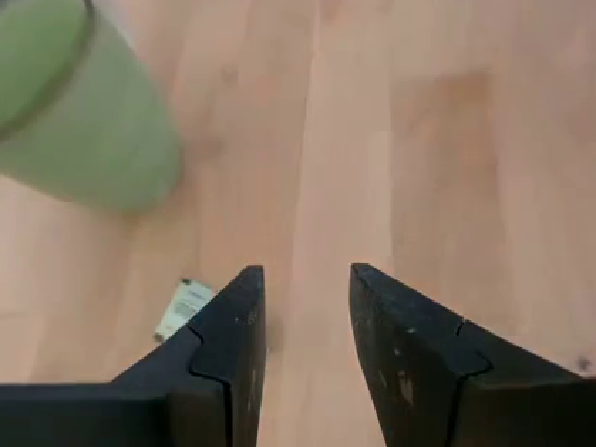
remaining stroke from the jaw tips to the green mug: 7.9 cm
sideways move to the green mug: 9.0 cm left
